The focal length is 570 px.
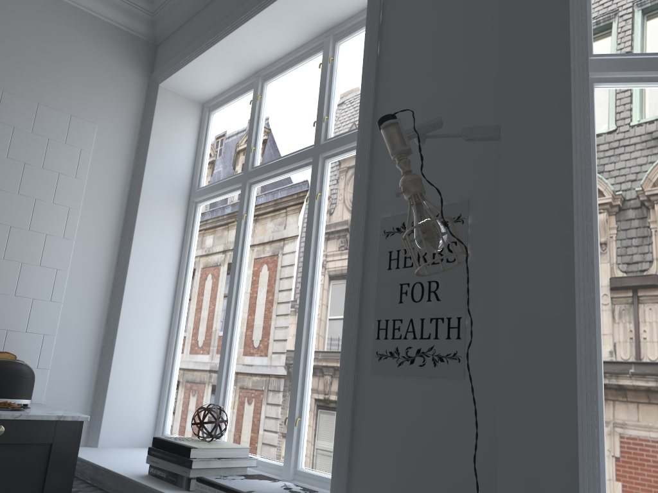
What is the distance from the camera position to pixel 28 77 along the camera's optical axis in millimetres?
2945

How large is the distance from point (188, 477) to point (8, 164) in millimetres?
1832

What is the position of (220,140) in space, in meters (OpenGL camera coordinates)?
(-0.64, 0.62, -3.35)

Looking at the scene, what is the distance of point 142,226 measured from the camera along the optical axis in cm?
318

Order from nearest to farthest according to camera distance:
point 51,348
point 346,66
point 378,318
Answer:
point 378,318 → point 346,66 → point 51,348

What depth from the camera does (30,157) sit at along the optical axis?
290 cm

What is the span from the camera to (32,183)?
9.50 feet

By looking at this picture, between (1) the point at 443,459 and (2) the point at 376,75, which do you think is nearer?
(1) the point at 443,459

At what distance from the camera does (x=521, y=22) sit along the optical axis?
1.18m

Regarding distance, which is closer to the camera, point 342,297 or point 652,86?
point 652,86

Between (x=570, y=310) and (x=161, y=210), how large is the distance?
8.74 ft

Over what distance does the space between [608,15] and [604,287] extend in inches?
35.0

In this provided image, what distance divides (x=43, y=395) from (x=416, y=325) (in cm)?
215

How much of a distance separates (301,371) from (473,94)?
130cm

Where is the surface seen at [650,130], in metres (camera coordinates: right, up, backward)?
(0.97, 0.35, -1.71)

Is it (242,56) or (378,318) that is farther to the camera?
(242,56)

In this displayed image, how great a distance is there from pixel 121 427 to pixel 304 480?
49.7 inches

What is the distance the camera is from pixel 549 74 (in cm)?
113

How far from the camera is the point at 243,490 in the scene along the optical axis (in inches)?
72.1

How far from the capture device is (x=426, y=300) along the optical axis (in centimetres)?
152

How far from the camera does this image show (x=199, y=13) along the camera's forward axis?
122 inches

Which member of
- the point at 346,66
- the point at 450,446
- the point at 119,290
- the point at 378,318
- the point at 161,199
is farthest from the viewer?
the point at 161,199

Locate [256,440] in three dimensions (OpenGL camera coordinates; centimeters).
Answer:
(-32, -85, -249)
